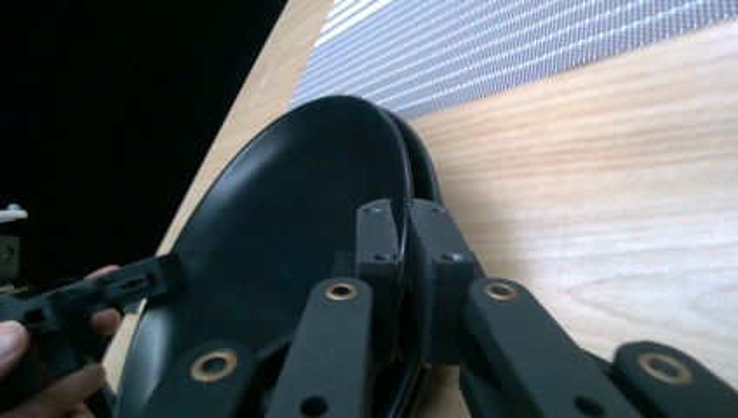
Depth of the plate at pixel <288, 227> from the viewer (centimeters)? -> Approximately 22.0 centimeters.
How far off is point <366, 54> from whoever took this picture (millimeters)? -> Approximately 311 millimeters.
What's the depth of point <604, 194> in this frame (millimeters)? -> Approximately 131 millimeters.
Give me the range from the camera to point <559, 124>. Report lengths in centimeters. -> Approximately 15.6 centimeters.
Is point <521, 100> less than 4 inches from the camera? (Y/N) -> N.
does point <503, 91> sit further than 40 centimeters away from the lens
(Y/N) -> N.
